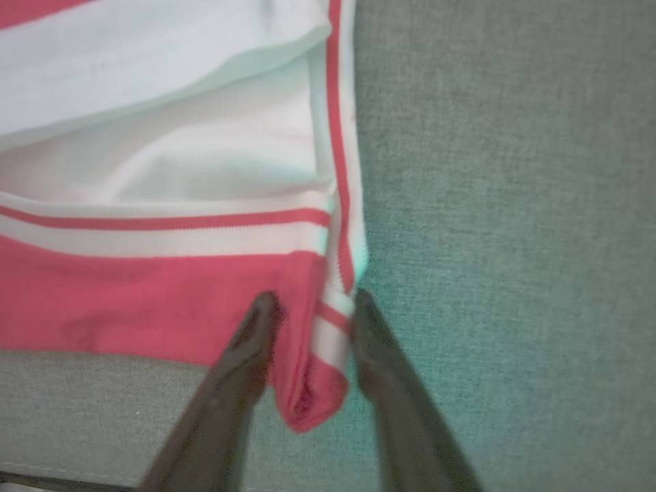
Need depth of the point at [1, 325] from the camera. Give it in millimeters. approximately 99 mm
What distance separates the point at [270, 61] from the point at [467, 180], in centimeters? approximately 6.8 cm
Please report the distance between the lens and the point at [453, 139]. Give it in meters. approximately 0.109 m
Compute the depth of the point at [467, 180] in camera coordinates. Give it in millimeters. approximately 110 mm
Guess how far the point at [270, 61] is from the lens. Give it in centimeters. approximately 9.1 cm
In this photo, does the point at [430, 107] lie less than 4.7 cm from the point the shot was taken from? no
